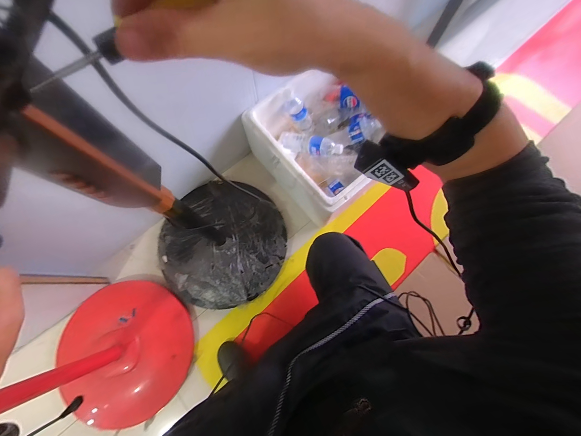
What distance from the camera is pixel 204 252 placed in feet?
2.71

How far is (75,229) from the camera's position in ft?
2.60

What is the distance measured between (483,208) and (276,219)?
701 millimetres

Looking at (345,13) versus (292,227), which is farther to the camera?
(292,227)

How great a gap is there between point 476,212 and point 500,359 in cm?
12.4

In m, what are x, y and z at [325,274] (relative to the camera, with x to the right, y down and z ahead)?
(0.084, 0.137, 0.600)

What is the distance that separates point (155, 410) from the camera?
745 mm

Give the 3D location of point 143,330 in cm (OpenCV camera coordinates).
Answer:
(-46.5, 35.5, 78.3)

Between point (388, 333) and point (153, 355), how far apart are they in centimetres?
71.3

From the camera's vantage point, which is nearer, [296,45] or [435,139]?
[296,45]

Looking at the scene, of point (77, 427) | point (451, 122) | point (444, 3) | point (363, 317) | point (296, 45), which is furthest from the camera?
point (444, 3)

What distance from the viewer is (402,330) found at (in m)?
0.51

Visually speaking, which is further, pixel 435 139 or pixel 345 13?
pixel 435 139

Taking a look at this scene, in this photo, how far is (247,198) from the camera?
875 mm

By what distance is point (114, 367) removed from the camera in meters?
0.75

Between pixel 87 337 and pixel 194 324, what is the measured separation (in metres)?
0.35

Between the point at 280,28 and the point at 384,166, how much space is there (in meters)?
0.14

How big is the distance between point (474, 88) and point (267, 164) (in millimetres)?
745

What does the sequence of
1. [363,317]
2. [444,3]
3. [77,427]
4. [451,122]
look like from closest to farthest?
[451,122] < [363,317] < [77,427] < [444,3]

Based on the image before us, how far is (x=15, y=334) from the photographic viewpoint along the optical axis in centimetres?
18.1

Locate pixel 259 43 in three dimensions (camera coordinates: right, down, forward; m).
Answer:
(-0.016, -0.090, 0.128)

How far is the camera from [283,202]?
93.4 cm

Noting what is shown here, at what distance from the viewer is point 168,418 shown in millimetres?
756
